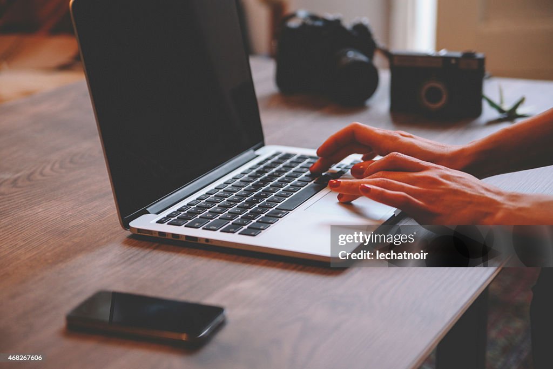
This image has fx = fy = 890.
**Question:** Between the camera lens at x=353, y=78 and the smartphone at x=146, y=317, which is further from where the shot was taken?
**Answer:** camera lens

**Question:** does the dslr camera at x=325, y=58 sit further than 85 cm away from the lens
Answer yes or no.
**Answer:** Yes

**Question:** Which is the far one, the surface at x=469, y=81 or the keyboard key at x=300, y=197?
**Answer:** surface at x=469, y=81

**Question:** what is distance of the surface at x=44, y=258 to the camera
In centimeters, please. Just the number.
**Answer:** 78.5

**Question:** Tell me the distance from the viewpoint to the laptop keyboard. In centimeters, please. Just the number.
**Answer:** 85.1

